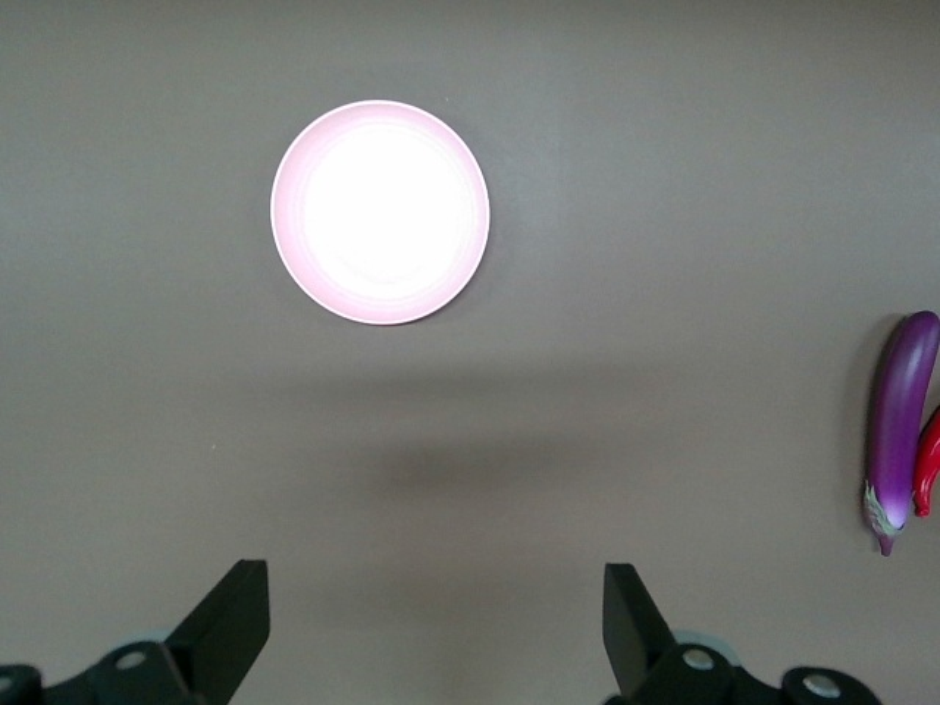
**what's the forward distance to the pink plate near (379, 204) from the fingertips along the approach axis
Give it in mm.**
In the pointing direction, the distance still to close between the jaws and the pink plate near (379, 204) is 379 millimetres.

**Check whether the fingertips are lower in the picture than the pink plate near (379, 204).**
Yes.

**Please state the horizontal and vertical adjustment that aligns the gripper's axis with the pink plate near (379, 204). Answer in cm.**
The alignment correction needed for the pink plate near (379, 204) in the gripper's own frame is 7.8 centimetres to the left and 17.2 centimetres up.

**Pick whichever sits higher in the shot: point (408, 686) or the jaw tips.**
The jaw tips are higher in the shot.

